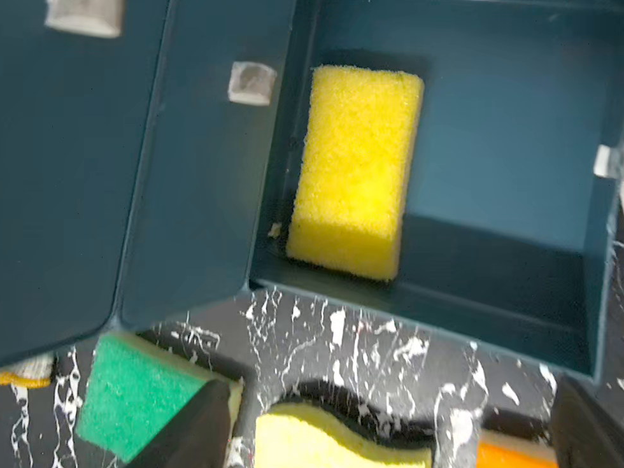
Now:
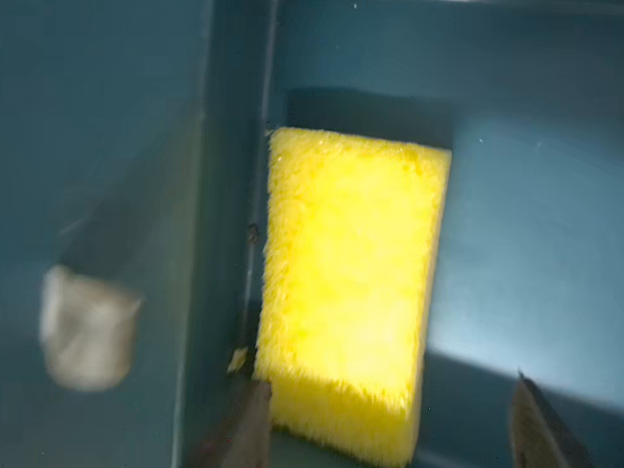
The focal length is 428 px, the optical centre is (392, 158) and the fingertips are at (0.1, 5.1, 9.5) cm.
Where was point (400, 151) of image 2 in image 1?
[393, 75]
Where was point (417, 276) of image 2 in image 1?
[401, 150]
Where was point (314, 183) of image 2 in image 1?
[338, 96]
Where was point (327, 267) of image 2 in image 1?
[344, 149]
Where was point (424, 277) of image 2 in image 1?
[405, 152]
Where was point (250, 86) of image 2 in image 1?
[300, 45]
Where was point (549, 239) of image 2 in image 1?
[483, 136]
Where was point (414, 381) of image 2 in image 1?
[397, 220]
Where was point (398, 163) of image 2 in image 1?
[392, 82]
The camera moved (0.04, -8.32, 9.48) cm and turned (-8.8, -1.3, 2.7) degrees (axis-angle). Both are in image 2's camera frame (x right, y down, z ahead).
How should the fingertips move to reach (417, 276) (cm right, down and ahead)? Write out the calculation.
Match in image 1: (401, 150)
Lens distortion: small
With the camera's turn undone = (401, 150) rotated by (8.8, 1.3, -2.7) degrees = (409, 83)
Shift in y = 83 - 276 = -193 px
Pixels from centre = 83 - 158 = -75 px
Depth = (focal length * move down - pixels from centre * move ahead) / shift = (428 * (-8.32) - (-75) * 9.48) / (-193) = (-3560.96 - (-711)) / (-193) = -2849.96 / (-193) = 14.8 cm
Right of the camera ≈ 0.9 cm
Down from the camera ≈ 3.8 cm
Offset = (right, down, depth) - fingertips = (0.9, 3.8, 14.8) - (0.1, 5.1, 9.5) = (0.8, -1.3, 5.3) cm
Would the fingertips close on that exact spot? no
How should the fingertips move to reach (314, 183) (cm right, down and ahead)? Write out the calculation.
Match in image 1: (338, 96)
Lens distortion: small
With the camera's turn undone = (338, 96) rotated by (8.8, 1.3, -2.7) degrees = (342, 30)
Shift in y = 30 - 183 = -153 px
Pixels from centre = 30 - 158 = -128 px
Depth = (focal length * move down - pixels from centre * move ahead) / shift = (428 * (-8.32) - (-128) * 9.48) / (-153) = (-3560.96 - (-1213.44)) / (-153) = -2347.52 / (-153) = 15.3 cm
Right of the camera = (x - centre x) * depth / focal length = (314 - 392) * 15.3 / 428 = -2.8 cm
Down from the camera = (y - centre y) * depth / focal length = (183 - 158) * 15.3 / 428 = 0.9 cm
Offset = (right, down, depth) - fingertips = (-2.8, 0.9, 15.3) - (0.1, 5.1, 9.5) = (-2.9, -4.2, 5.8) cm
Would the fingertips close on that exact spot? no
